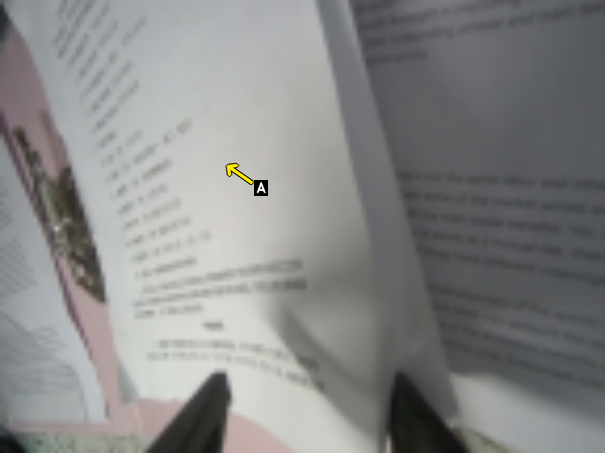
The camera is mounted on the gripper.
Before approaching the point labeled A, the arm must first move 2.8 centimetres left and 6.3 centimetres up.
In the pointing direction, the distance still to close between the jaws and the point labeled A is 4.0 centimetres.
